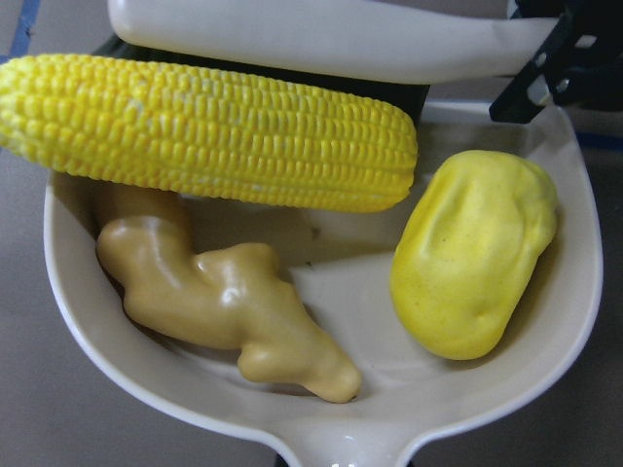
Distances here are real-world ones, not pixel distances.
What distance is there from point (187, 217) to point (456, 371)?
13.5 cm

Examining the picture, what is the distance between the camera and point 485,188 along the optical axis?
18.3 cm

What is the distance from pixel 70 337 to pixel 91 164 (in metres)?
0.115

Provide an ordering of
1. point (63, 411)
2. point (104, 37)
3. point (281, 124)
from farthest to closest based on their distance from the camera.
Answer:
point (104, 37) > point (63, 411) > point (281, 124)

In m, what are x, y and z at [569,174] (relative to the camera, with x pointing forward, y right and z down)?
(0.211, 0.121, -0.029)

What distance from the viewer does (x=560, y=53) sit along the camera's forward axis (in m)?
0.183

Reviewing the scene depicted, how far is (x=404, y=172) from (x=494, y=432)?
15.2 centimetres

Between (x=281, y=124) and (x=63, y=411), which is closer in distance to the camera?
(x=281, y=124)

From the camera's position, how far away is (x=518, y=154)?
9.32 inches

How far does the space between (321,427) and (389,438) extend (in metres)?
0.024

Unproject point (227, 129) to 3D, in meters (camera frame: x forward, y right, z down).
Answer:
(0.170, -0.032, -0.040)

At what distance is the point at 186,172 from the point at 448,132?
141 millimetres

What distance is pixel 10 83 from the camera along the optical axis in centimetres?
15.2

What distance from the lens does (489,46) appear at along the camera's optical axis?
194 millimetres

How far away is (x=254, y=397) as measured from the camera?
182mm

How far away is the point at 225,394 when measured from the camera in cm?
17.7

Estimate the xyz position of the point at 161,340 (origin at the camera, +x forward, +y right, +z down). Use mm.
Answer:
(193, -64, 44)

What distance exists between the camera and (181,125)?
0.165 metres

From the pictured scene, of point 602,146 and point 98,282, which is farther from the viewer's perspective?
point 602,146

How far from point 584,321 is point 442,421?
0.069 metres

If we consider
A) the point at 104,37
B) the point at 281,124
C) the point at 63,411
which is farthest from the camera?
the point at 104,37

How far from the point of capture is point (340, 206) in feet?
0.653
